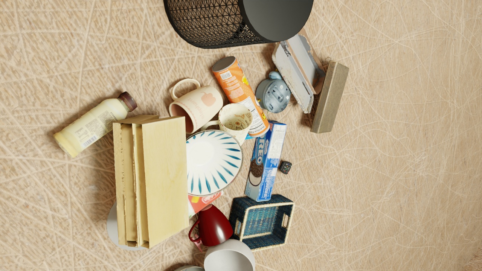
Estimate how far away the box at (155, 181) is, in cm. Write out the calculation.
Edge pixels: (145, 115), (151, 248)
Physical size across the view ~ 27.2 cm
Size in the image = sqrt((151 - 145)**2 + (248 - 115)**2) = 133 px
Focal length ~ 350 px
Distance from the camera = focal length * physical size / size in the image = 350 * 27.2 / 133 = 71.6 cm
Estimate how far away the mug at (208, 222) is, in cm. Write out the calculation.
Edge pixels: (191, 241), (225, 216)
Physical size across the view ~ 11.0 cm
Size in the image = sqrt((225 - 191)**2 + (241 - 216)**2) = 42 px
Distance from the camera = focal length * physical size / size in the image = 350 * 11.0 / 42 = 91.7 cm
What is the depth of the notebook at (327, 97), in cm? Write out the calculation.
Edge pixels: (339, 63), (318, 133)
Physical size across the view ~ 21.5 cm
Size in the image = sqrt((339 - 318)**2 + (133 - 63)**2) = 73 px
Distance from the camera = focal length * physical size / size in the image = 350 * 21.5 / 73 = 103.1 cm
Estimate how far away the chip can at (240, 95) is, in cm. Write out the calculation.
Edge pixels: (221, 59), (262, 135)
Physical size across the view ~ 21.7 cm
Size in the image = sqrt((262 - 221)**2 + (135 - 59)**2) = 86 px
Distance from the camera = focal length * physical size / size in the image = 350 * 21.7 / 86 = 88.3 cm
